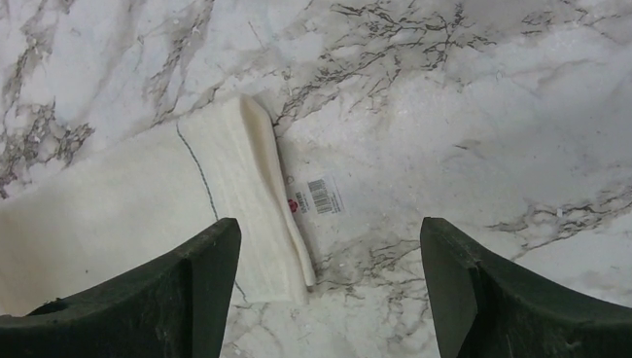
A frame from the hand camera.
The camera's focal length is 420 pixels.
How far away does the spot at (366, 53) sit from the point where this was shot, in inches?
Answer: 9.8 inches
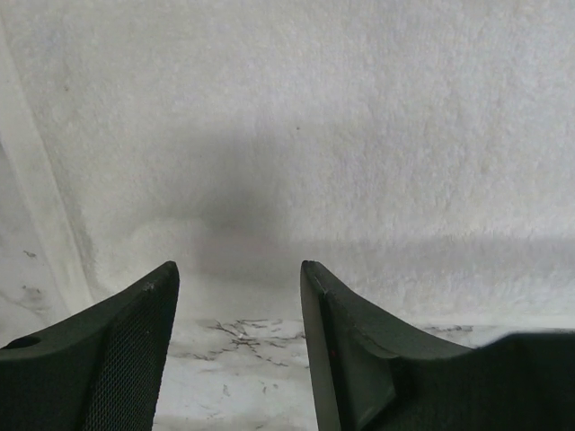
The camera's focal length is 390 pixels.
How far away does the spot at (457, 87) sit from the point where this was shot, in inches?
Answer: 6.0 inches
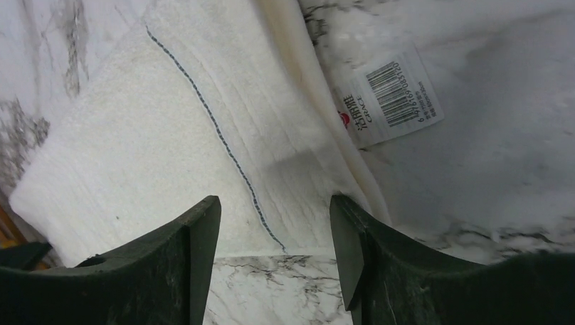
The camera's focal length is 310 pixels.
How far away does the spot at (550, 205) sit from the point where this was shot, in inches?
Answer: 4.1 inches
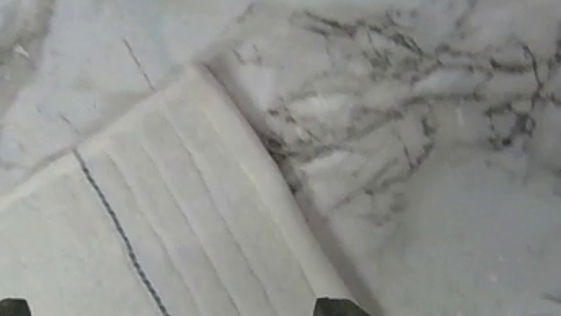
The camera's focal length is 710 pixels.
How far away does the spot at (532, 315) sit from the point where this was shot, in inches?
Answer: 8.3 inches
